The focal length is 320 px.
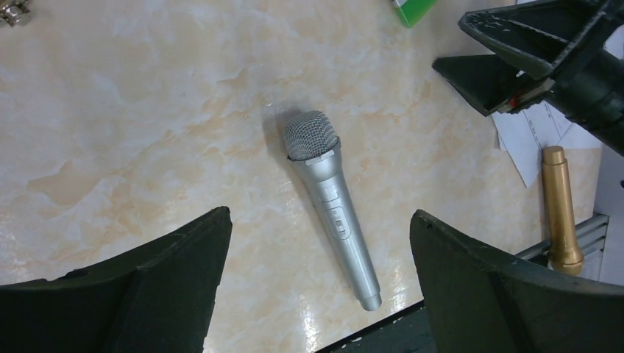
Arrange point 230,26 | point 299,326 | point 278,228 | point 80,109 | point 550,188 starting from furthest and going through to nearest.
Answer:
point 550,188 → point 299,326 → point 278,228 → point 230,26 → point 80,109

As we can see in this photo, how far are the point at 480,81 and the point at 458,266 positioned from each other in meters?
0.316

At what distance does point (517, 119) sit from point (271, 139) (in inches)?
14.26

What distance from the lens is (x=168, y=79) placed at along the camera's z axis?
24.4cm

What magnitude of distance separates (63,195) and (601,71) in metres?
0.437

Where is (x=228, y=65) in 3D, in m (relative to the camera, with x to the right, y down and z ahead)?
(-0.073, -0.092, 0.262)

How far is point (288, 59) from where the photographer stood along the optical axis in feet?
0.929

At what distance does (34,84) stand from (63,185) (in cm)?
7.1

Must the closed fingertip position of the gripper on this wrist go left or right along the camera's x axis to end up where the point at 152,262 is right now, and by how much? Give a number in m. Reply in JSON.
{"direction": "left", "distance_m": 0.044}

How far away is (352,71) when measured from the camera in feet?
1.031

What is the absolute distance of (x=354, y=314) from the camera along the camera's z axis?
38.1 centimetres

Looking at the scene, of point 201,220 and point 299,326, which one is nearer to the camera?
point 201,220

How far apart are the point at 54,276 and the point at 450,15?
1.473ft

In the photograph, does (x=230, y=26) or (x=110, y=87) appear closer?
(x=110, y=87)

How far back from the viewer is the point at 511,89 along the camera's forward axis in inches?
12.61

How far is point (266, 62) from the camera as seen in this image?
0.275 m

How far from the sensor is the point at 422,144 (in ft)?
1.228

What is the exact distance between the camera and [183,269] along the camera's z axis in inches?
3.93

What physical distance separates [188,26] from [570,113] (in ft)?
1.115

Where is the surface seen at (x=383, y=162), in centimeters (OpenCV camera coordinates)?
(7.4, -1.5, 35.4)

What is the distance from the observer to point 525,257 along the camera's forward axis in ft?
1.723

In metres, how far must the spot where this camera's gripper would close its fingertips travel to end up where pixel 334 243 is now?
0.180

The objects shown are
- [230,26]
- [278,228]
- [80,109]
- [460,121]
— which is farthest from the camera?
[460,121]

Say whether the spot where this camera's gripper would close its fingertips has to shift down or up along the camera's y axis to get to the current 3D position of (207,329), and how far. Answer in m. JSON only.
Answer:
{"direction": "down", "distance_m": 0.039}

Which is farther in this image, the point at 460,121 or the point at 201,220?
the point at 460,121

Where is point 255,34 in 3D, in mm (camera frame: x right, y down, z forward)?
(-52, -119, 266)

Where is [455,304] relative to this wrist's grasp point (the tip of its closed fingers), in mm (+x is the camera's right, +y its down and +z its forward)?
(43, 20, -51)
